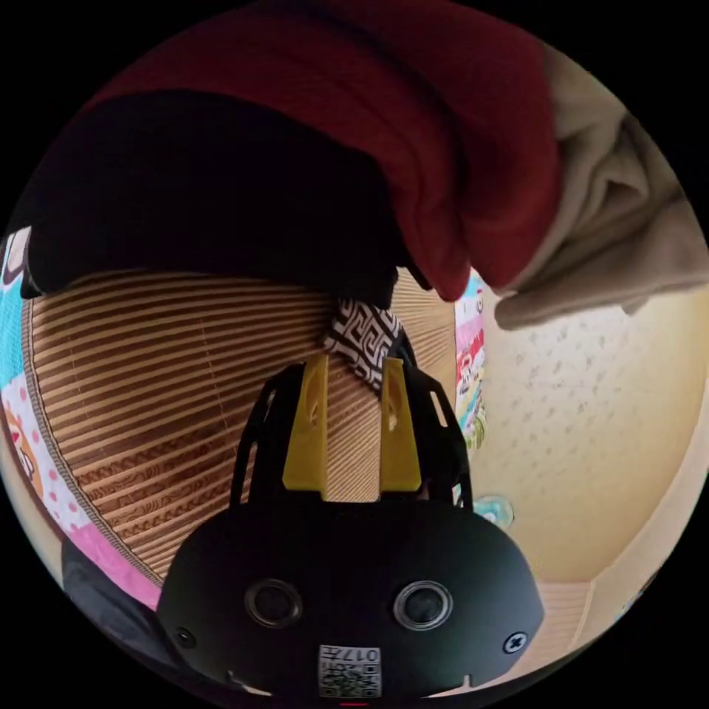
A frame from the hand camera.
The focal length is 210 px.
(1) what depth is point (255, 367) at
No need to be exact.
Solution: 0.15 m
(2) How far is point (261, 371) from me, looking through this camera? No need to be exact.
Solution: 0.16 m
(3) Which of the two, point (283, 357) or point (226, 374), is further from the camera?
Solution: point (283, 357)
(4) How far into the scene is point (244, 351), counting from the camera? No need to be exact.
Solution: 0.15 m
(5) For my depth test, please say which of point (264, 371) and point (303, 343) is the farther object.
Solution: point (303, 343)
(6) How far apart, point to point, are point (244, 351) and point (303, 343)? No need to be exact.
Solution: 0.06 m
